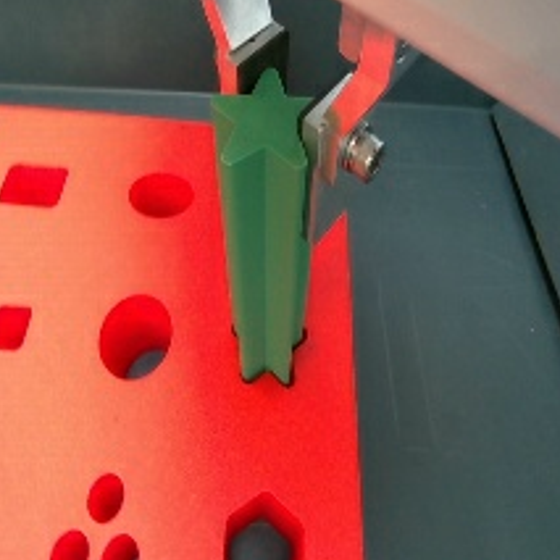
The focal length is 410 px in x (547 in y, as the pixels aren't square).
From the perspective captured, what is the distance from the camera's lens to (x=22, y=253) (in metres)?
0.215

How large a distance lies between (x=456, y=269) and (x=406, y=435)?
0.106 metres

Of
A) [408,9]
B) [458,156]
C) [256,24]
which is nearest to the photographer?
[408,9]

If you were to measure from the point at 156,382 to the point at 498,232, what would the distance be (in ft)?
0.871

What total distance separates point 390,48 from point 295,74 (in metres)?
0.268

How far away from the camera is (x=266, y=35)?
0.128 meters

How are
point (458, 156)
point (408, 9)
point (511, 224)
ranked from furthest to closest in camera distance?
point (458, 156) → point (511, 224) → point (408, 9)

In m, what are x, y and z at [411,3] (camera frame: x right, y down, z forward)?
(0.022, -0.035, 0.069)

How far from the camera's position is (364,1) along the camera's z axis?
73mm

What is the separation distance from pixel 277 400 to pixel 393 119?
24.3 cm

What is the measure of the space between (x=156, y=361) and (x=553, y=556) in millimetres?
234

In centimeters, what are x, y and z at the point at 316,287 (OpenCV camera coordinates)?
(2.0, 0.3, 22.4)

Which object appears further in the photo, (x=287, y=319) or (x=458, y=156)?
(x=458, y=156)

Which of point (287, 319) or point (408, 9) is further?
point (287, 319)

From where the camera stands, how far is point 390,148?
1.129 feet

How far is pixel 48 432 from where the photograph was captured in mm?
179

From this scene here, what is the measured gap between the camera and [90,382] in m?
0.190

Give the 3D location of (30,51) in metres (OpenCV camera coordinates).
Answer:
(-0.206, -0.141, 0.326)

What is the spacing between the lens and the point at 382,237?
1.000 feet

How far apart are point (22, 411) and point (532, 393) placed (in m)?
0.290

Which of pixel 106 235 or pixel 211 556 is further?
pixel 106 235

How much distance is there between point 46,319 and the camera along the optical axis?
20.1 centimetres

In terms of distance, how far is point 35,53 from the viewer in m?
0.327
